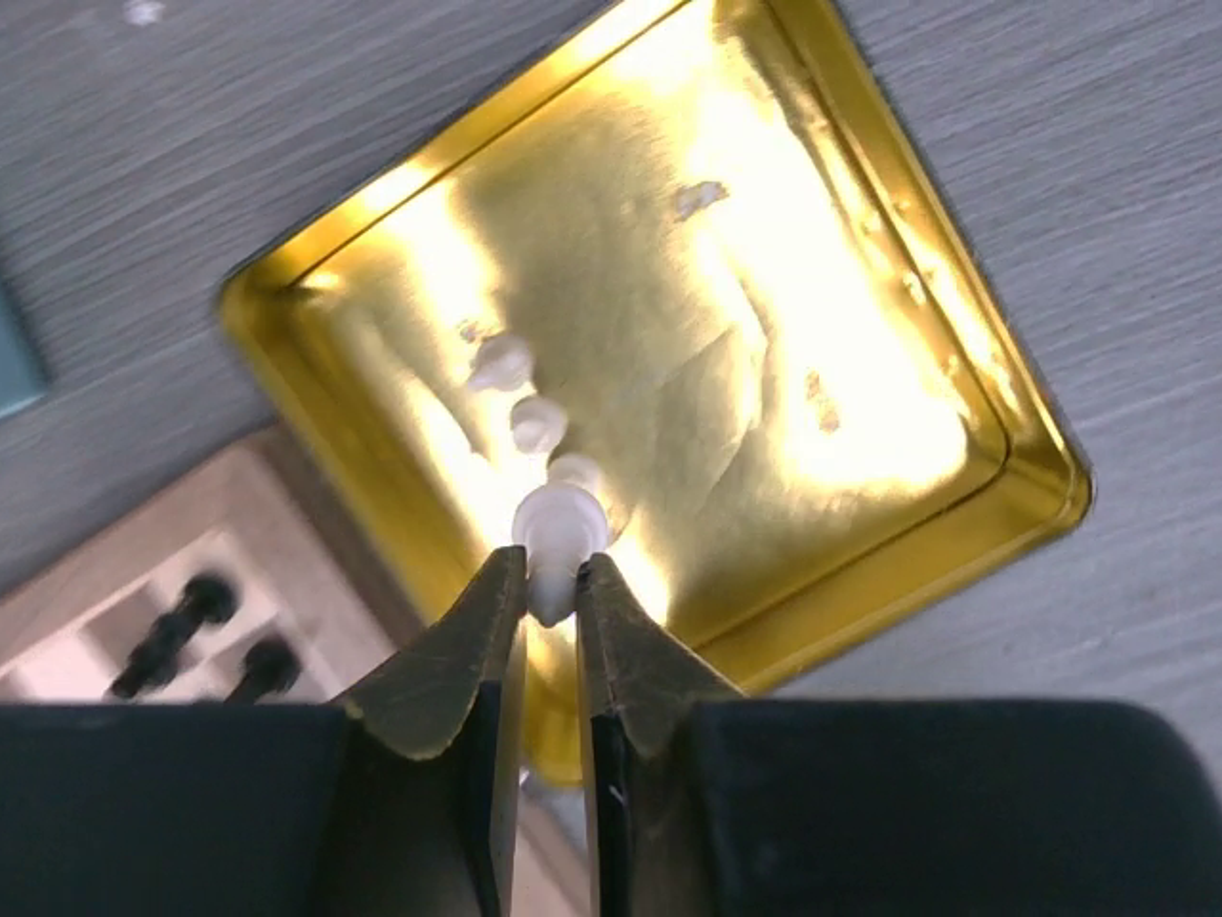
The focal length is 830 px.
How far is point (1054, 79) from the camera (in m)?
0.234
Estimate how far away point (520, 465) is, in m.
0.265
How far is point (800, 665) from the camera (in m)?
0.225
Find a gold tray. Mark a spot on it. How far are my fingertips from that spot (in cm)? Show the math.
Where the fingertips would meet: pixel (547, 569), depth: about 14.9 cm
Gold tray: pixel (673, 214), depth: about 24.6 cm
Forward = object depth - fingertip depth = 24.6 - 14.9 = 9.7 cm
Right of the fingertips: about 3.5 cm
Down from the fingertips: about -9.4 cm
Straight-line distance = sqrt(forward^2 + right^2 + down^2) = sqrt(9.7^2 + 3.5^2 + (-9.4)^2) = 14.0 cm
